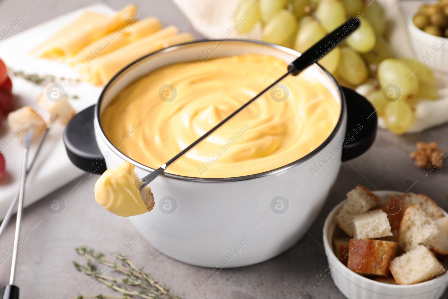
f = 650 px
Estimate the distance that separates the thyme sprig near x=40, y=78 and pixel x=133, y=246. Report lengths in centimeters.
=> I'd say 24 centimeters.
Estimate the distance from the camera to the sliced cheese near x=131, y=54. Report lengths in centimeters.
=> It's 64 centimeters away.
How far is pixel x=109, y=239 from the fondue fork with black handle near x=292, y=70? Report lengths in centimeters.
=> That's roughly 19 centimeters.
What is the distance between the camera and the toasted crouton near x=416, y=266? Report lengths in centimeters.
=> 42 centimeters or so.
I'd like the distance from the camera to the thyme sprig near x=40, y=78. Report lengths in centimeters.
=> Depth: 65 centimeters.
